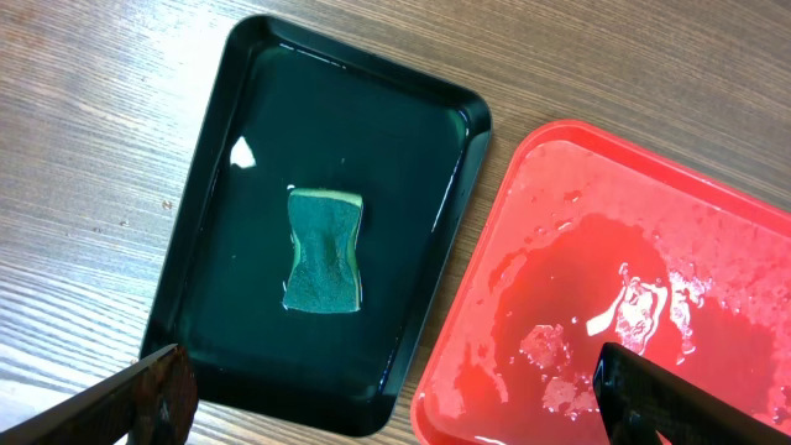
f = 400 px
Prompt: quick check: the black tray at (344, 122) left or right of the tool tip
Response: left

Prompt: In the approach direction, what's the distance between the fingertips and the green sponge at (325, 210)? (in cm) Number only.
Response: 18.9

Prompt: What forward advance puts the fingertips level with the red tray at (633, 257)? (in cm) Number only.
Response: 22.7

Prompt: In this picture, how far from the camera is the black tray at (344, 122)? (in cm) Number only.
Response: 30.5

Prompt: Tell me whether the black tray at (344, 122) is above or below the gripper axis in the wrist view, and how far. (in cm) Number only. Positive means up.
Response: +0.7

